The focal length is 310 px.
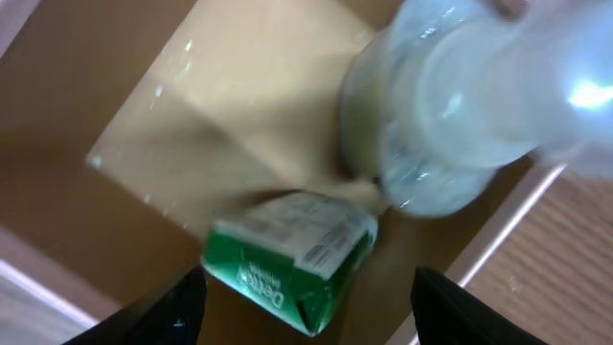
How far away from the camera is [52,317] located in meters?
0.216

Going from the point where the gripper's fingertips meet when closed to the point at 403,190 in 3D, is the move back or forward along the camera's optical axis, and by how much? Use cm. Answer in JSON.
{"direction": "forward", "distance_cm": 1.9}

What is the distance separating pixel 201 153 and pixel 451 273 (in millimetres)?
162

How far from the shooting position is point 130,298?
13.1 centimetres

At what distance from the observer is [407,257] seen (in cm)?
15.1

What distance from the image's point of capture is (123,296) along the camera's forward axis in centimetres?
12.9

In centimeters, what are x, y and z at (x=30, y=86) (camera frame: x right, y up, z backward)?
(-11.7, 3.6, -13.1)

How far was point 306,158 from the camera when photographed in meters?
0.211

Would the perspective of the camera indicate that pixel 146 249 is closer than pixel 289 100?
Yes

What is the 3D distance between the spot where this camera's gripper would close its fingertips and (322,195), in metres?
0.112

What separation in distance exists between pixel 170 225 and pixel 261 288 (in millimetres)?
116

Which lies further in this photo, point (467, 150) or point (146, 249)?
point (146, 249)

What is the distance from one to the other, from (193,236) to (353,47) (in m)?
0.166

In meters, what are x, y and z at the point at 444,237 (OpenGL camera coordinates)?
(0.062, -0.029, -0.136)

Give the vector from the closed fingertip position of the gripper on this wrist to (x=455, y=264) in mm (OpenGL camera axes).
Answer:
(58, -1, -24)

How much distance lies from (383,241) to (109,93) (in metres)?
0.186

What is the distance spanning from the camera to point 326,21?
202mm

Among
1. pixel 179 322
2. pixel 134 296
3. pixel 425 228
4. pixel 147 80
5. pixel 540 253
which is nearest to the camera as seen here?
pixel 179 322

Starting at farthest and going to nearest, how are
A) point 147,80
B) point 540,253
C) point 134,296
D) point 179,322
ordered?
point 540,253 > point 147,80 > point 134,296 > point 179,322

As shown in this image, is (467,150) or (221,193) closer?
(467,150)

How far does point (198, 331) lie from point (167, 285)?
0.025 m

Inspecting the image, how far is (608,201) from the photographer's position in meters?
0.220

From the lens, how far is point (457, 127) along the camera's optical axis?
0.277ft

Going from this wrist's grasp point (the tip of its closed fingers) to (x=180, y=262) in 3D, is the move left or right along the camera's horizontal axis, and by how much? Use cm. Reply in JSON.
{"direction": "left", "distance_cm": 7.0}

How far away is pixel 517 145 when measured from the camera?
0.266 ft

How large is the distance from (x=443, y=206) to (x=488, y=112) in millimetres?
51

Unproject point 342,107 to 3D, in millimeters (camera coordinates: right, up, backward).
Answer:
(25, 41, -203)
